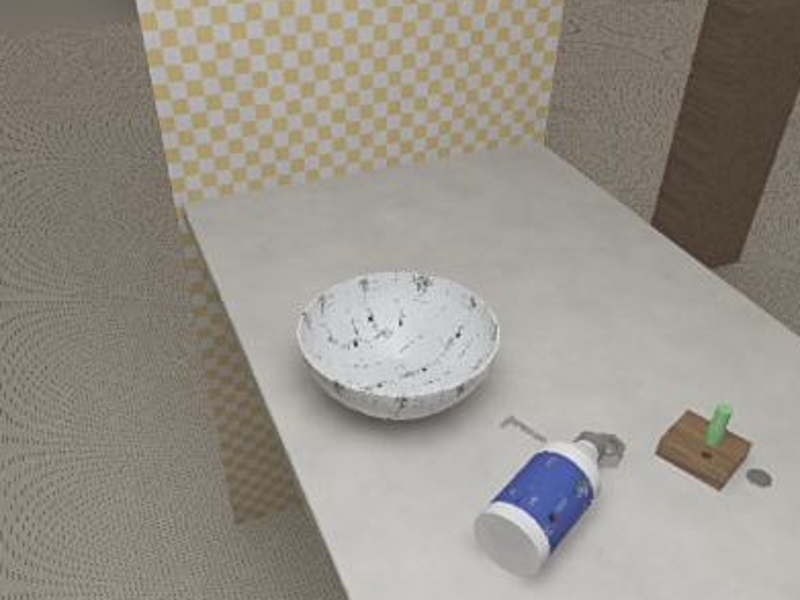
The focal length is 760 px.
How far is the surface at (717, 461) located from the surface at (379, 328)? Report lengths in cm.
39cm.
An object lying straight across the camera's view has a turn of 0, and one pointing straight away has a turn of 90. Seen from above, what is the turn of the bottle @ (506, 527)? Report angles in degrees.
51 degrees.
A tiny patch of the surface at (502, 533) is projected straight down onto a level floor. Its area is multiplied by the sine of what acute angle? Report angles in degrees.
0 degrees.
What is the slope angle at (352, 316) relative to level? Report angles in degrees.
57 degrees.
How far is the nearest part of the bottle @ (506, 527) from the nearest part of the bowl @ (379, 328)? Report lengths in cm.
9cm.
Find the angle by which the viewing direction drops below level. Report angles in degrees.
35 degrees.
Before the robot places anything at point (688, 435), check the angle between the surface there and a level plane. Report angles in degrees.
0 degrees.
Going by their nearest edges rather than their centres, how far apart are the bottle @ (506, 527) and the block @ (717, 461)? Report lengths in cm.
7cm.
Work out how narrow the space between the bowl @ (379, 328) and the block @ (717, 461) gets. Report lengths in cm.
18cm.
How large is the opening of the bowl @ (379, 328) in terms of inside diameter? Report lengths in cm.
21cm.
